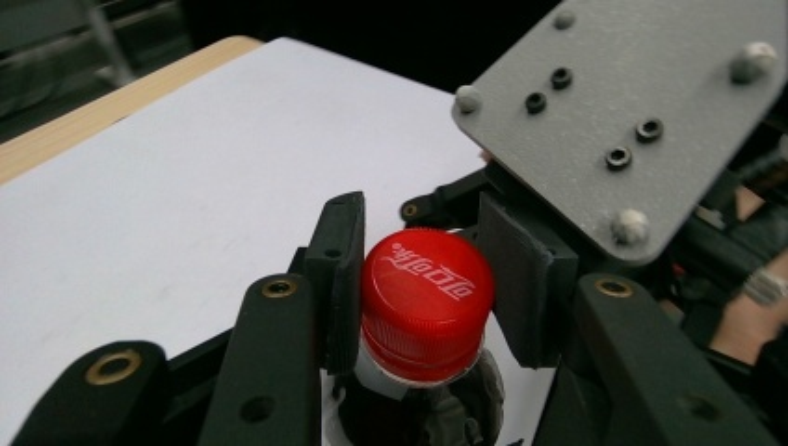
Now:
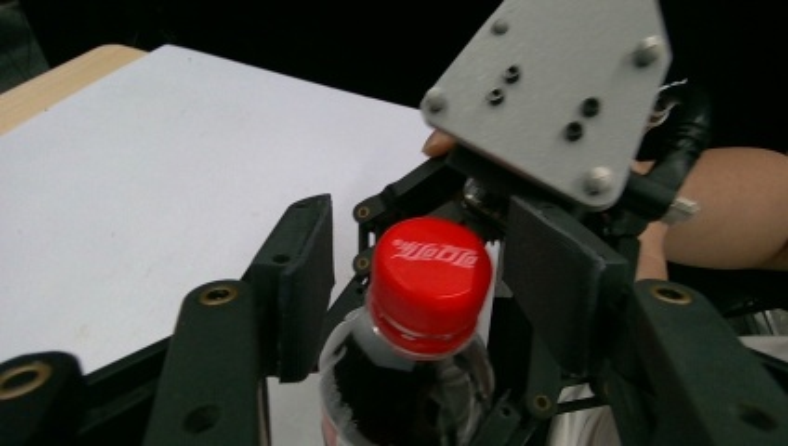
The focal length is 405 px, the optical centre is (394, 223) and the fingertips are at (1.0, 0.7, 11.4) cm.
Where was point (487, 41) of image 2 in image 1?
[545, 36]
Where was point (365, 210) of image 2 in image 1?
[412, 209]
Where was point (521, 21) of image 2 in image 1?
[591, 14]
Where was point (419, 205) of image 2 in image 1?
[474, 218]
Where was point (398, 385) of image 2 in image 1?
[391, 414]
